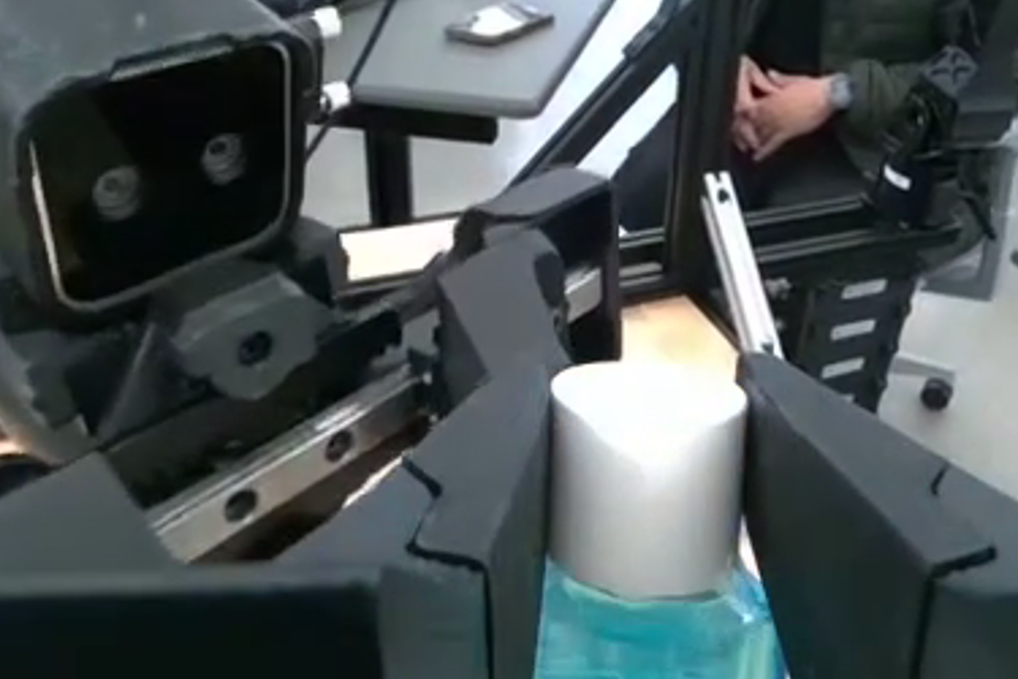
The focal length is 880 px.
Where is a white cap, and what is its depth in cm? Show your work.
Pixel: (647, 454)
Endpoints: (644, 599), (649, 365)
Size in pixels = √((649 - 644)² + (599 - 365)²) = 234 px
Physical size ≈ 2.5 cm
Distance = focal length × physical size / size in pixels = 880 × 2.5 / 234 = 9.4 cm
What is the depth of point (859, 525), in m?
0.070
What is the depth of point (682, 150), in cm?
64.9
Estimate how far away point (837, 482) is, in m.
0.074
